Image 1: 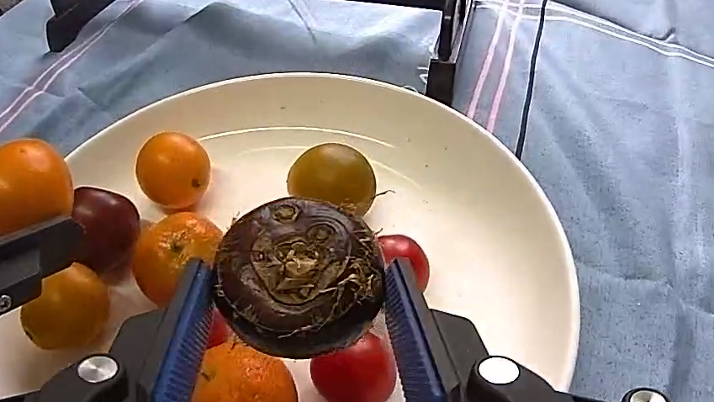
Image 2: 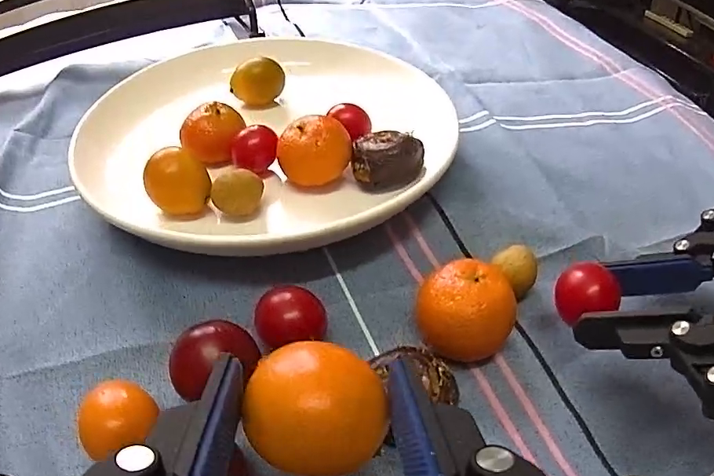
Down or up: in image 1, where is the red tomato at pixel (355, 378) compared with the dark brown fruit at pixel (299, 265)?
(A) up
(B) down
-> (B)
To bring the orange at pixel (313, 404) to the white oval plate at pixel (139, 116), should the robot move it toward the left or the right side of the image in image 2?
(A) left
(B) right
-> (A)
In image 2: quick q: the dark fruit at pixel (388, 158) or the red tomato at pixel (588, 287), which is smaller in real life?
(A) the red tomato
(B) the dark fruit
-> (A)
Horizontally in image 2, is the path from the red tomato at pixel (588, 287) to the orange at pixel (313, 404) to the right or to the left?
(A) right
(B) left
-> (B)
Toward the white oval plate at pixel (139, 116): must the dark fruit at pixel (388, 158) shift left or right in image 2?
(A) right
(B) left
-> (B)
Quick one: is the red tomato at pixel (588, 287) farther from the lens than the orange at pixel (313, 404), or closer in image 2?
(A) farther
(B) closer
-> (A)
